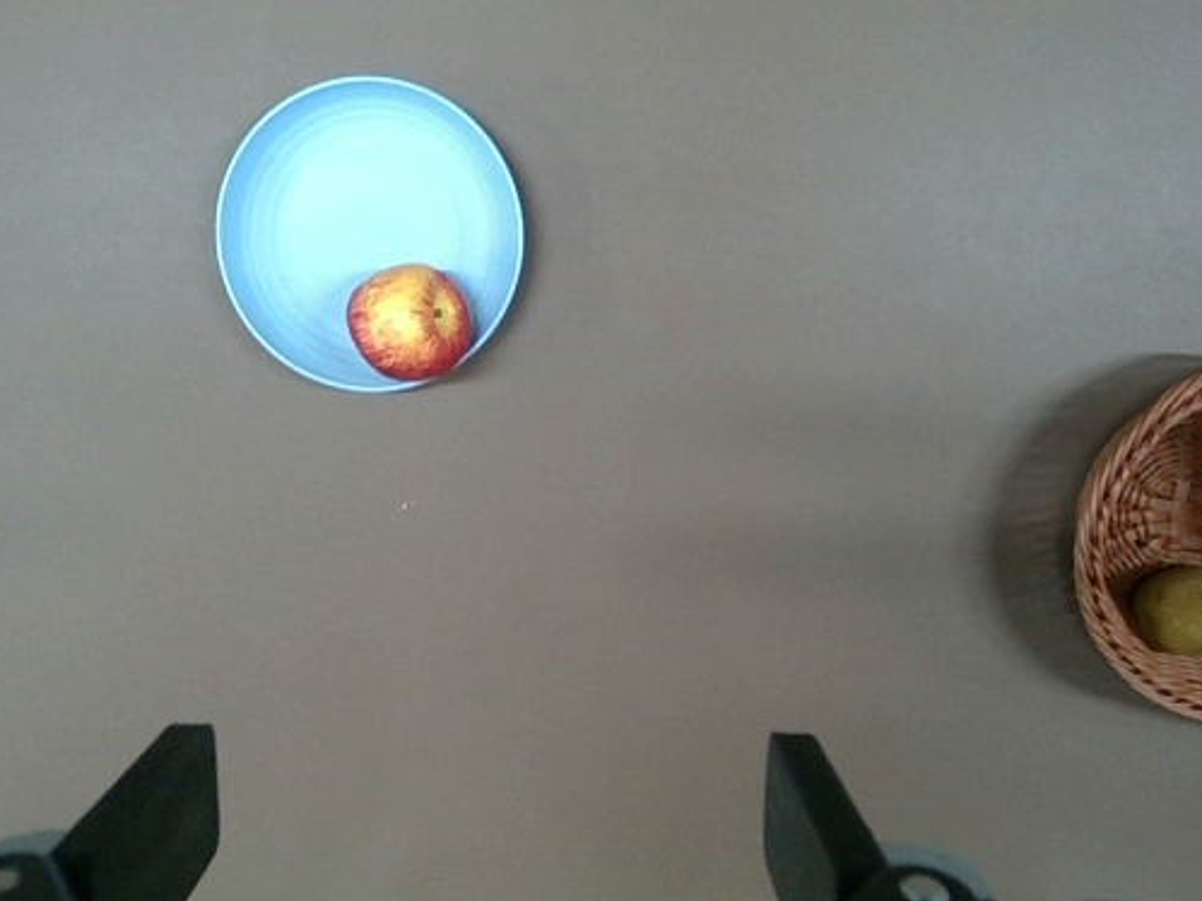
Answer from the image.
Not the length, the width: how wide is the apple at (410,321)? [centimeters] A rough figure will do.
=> 8
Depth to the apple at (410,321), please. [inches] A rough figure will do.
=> 23
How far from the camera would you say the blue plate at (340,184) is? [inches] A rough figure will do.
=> 24
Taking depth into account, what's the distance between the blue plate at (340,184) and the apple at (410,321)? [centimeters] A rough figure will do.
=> 12
